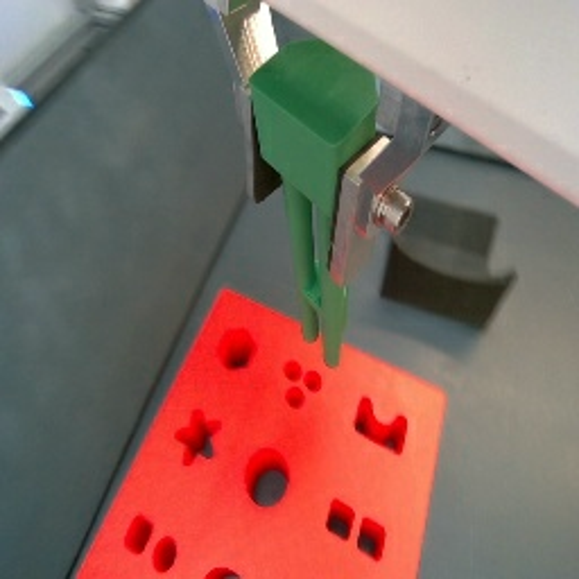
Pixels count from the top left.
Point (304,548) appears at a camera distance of 0.264 m.
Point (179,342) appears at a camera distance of 0.407 m.
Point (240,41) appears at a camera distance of 0.121 m.
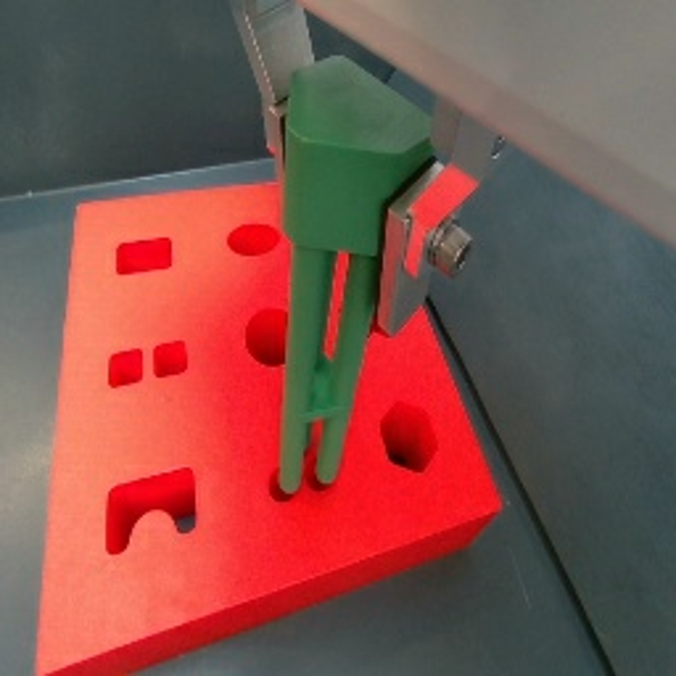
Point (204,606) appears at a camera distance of 0.186 m.
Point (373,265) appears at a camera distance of 0.136 m.
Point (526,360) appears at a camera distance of 0.298 m.
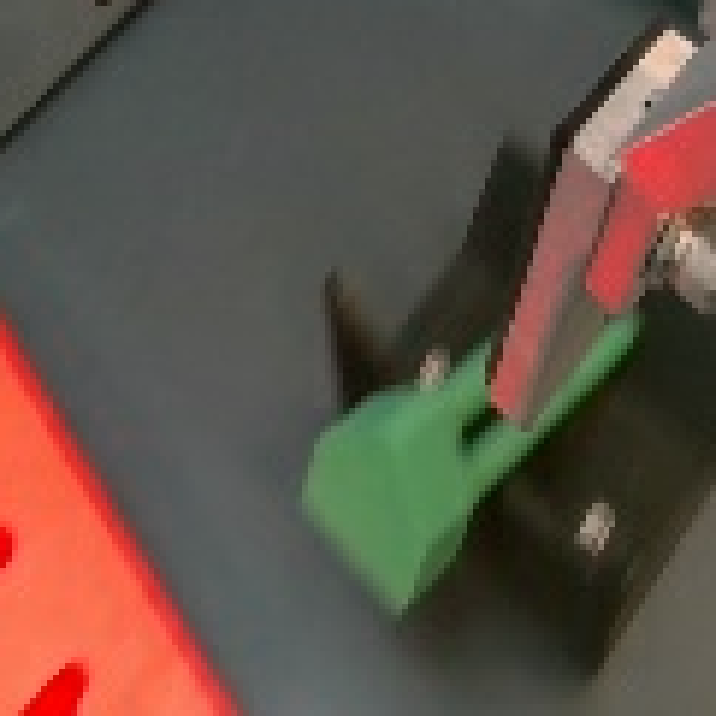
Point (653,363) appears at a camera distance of 0.362 m.
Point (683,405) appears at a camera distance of 0.359 m.
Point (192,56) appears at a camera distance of 0.467 m.
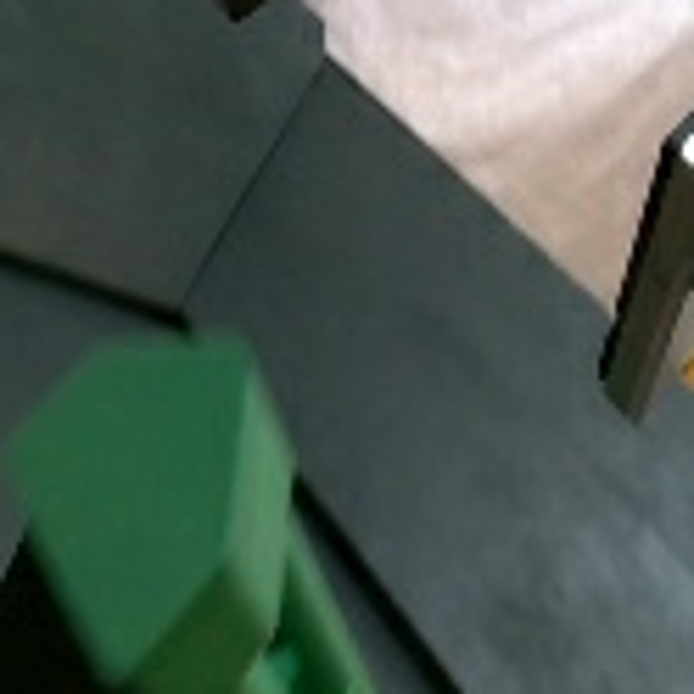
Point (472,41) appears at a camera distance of 0.689 m.
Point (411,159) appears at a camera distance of 0.584 m.
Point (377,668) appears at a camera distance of 0.380 m.
